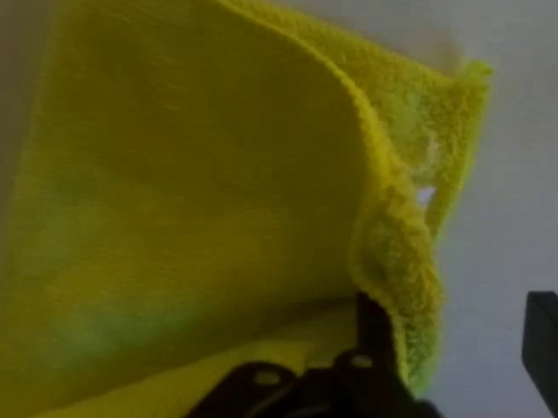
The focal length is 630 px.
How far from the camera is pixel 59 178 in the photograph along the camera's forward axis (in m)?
0.182

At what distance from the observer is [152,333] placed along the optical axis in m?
0.184

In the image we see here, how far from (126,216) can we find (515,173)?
0.378 feet

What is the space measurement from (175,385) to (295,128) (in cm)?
7.6

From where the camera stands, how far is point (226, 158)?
176 mm

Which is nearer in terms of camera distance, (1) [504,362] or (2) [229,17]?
(2) [229,17]

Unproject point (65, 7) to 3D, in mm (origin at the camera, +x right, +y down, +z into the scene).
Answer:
(-54, -52, 172)

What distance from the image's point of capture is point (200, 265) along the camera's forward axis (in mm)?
180

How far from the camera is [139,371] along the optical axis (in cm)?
18.7

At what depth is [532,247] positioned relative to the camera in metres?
0.193

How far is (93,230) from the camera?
0.186 metres

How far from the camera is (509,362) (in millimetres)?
204

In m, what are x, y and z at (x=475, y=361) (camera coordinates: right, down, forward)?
(0.066, 0.051, 0.205)

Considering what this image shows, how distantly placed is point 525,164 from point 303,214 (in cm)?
7.0

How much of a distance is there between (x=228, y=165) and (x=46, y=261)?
0.060 metres

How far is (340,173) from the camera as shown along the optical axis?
0.165 metres

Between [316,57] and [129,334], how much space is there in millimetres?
95

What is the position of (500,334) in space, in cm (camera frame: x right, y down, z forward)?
(7.4, 4.2, 20.1)

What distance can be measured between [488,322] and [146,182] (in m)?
0.116
